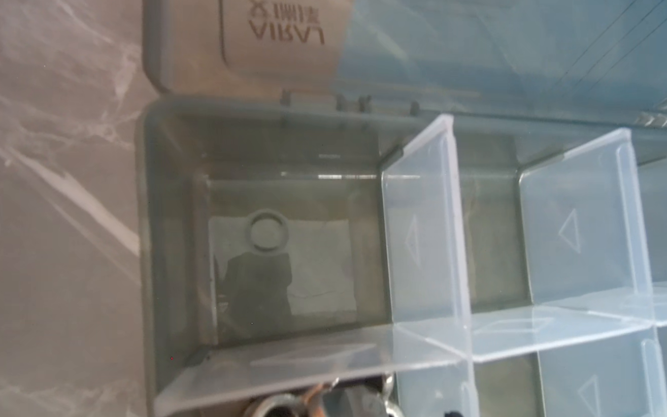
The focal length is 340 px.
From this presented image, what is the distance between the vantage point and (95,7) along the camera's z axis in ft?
0.456

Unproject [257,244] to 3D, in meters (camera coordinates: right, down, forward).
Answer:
(-0.028, 0.013, 0.134)

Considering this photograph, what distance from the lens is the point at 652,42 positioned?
0.198m

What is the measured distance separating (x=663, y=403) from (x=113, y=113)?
8.16 inches

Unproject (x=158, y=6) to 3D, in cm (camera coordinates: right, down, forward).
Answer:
(-6.3, -6.9, 14.3)

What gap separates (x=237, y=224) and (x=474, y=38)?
141 mm

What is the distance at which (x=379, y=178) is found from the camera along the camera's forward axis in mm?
145

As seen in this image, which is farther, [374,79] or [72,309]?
[374,79]

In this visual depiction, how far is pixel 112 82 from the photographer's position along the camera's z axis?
0.446ft

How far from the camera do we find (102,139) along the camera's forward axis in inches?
5.21

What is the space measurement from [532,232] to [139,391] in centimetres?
16.9

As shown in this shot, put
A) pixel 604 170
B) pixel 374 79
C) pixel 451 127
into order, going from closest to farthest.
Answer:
pixel 451 127
pixel 604 170
pixel 374 79

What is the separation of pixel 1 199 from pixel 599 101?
0.269m

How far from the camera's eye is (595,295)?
0.117m

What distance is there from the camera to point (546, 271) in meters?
0.142

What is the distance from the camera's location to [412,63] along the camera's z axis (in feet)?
0.528

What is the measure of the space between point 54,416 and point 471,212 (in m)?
0.167

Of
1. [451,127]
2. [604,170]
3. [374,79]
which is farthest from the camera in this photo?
[374,79]

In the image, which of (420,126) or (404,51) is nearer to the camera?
(420,126)

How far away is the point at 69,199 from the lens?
127 mm

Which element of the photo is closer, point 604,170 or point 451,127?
point 451,127

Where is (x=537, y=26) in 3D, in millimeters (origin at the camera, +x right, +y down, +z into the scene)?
(112, -93, 181)

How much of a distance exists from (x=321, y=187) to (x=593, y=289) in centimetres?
11.4
